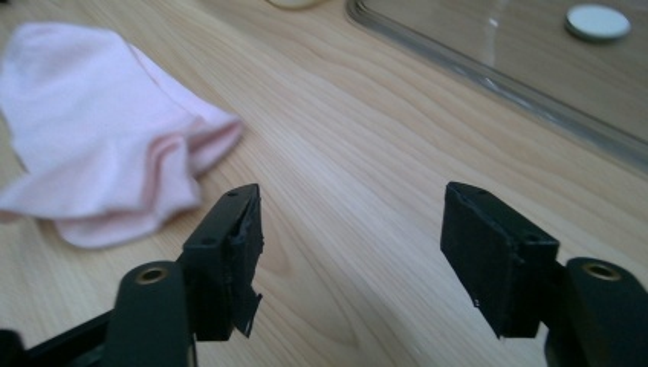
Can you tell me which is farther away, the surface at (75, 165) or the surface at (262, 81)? surface at (262, 81)
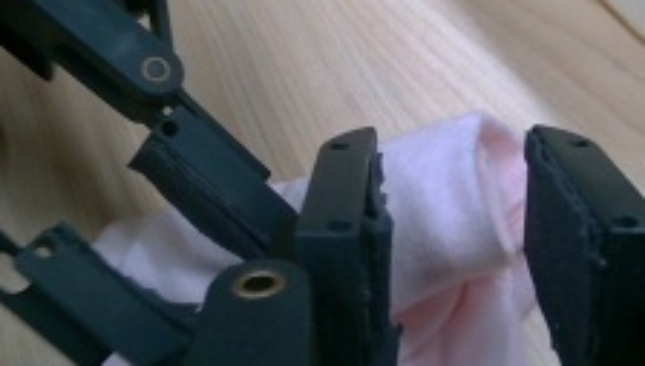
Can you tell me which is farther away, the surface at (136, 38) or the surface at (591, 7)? surface at (591, 7)
